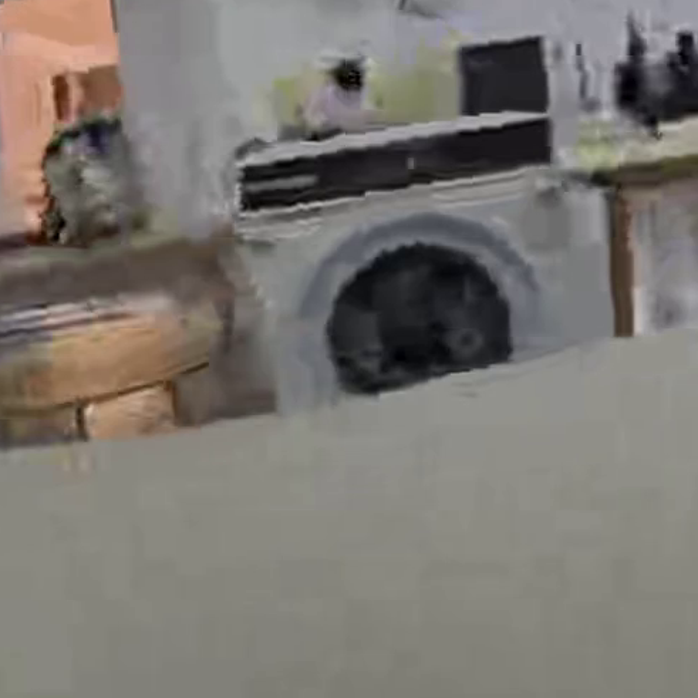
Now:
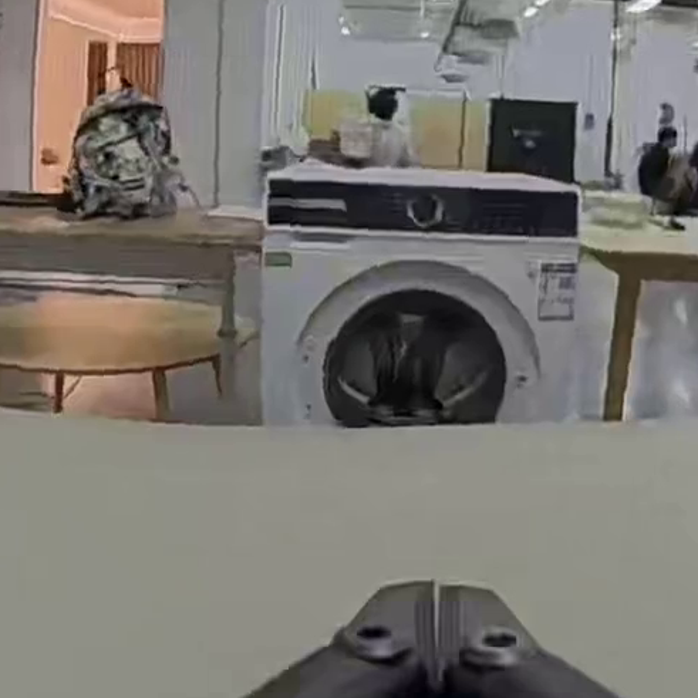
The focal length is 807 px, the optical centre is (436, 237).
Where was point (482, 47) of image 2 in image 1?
[436, 0]
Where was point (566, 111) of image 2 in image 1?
[532, 46]
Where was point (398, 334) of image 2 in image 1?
[397, 295]
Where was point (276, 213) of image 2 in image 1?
[251, 201]
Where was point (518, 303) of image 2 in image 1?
[509, 240]
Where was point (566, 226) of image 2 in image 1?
[541, 154]
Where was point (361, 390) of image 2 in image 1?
[370, 357]
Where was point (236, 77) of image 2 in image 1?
[198, 80]
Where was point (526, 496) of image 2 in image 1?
[542, 429]
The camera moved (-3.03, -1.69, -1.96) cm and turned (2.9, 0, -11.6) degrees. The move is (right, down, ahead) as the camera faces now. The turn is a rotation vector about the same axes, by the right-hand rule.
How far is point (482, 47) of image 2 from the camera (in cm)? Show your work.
Match in image 1: (436, 0)
Lens distortion: small
Corrected for the turn = (436, 0) rotated by (-2.9, 0, 11.6) degrees = (479, 48)
Shift in x = 479 − 482 = -3 px, too small to triangulate
Depth ≈ 854.7 cm
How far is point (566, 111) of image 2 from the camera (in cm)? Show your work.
Match in image 1: (532, 46)
Lens distortion: small
Corrected for the turn = (532, 46) rotated by (-2.9, 0, 11.6) degrees = (563, 111)
Shift in x = 563 − 566 = -3 px, too small to triangulate
Depth ≈ 820.9 cm
